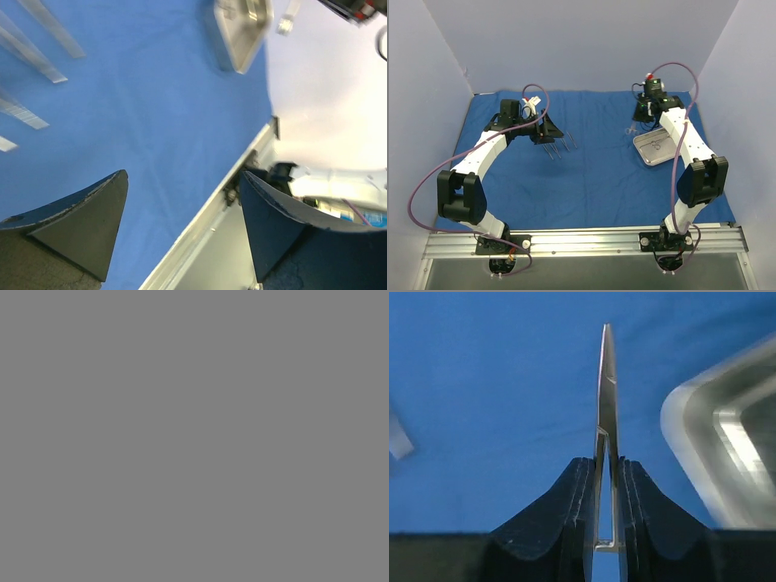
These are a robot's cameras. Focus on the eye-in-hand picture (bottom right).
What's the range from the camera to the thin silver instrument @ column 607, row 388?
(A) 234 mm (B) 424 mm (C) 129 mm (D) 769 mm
(C)
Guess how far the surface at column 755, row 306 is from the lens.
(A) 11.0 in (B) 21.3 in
(A)
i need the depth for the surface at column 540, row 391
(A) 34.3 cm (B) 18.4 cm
(A)
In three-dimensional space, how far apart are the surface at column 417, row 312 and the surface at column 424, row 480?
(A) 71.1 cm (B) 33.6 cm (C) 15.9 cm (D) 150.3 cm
(C)
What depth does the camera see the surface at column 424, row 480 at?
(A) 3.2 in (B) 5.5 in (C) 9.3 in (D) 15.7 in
(D)
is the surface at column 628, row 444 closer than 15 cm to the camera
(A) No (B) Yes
(A)
